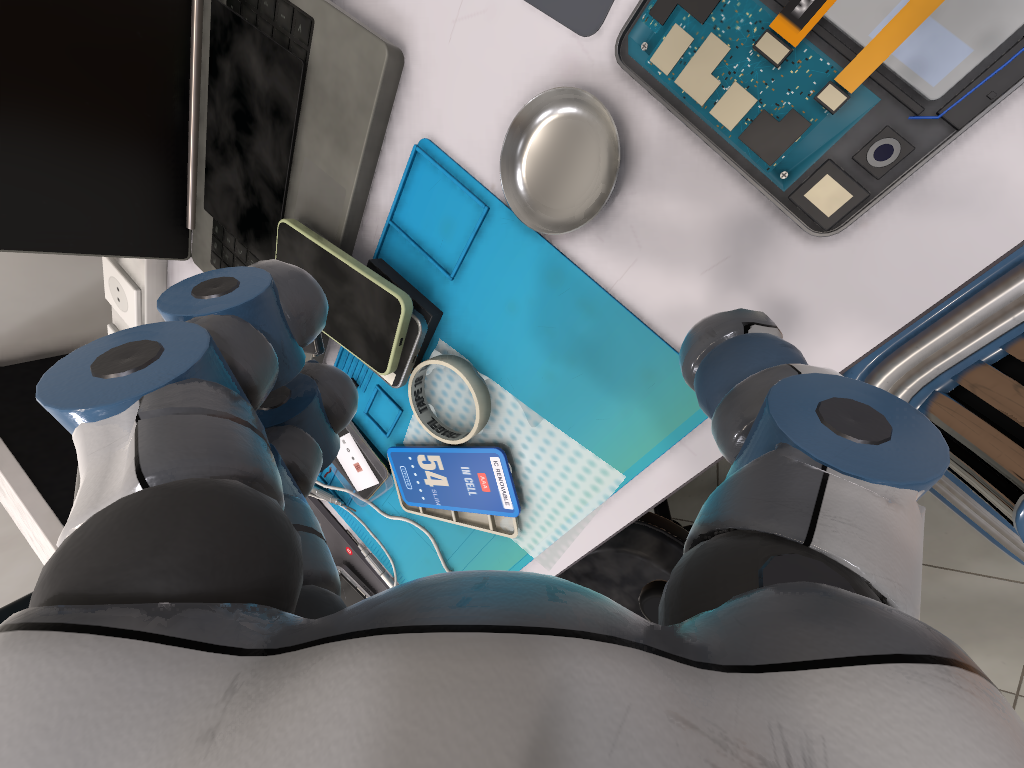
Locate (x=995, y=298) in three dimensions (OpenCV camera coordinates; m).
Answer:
(0.676, -0.120, 0.593)

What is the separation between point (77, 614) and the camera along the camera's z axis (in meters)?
0.036

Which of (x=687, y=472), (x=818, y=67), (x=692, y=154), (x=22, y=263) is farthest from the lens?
(x=22, y=263)

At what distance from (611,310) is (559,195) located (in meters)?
0.082

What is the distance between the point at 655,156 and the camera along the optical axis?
0.793ft

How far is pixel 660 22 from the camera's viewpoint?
0.711ft

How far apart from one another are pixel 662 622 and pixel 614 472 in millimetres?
265

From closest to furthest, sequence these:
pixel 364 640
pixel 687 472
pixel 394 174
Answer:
pixel 364 640 → pixel 687 472 → pixel 394 174

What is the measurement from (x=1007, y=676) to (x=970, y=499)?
598 mm

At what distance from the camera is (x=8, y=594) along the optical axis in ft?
4.463

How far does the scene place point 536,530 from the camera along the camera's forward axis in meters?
0.381

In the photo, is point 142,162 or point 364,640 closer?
point 364,640

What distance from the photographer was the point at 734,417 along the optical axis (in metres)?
0.085

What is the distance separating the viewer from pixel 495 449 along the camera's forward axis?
14.15 inches

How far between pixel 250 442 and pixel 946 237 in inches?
11.06

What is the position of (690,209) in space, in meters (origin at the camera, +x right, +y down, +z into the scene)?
(0.102, -0.099, 0.241)

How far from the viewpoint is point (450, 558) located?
0.460 meters

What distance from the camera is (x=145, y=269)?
0.556m

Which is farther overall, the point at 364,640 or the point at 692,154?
the point at 692,154

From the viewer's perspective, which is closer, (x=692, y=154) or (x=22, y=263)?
(x=692, y=154)

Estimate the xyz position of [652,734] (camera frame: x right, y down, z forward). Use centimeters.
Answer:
(0.9, 2.3, 2.8)

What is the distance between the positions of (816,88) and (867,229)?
0.230 ft

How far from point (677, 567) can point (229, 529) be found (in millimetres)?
60
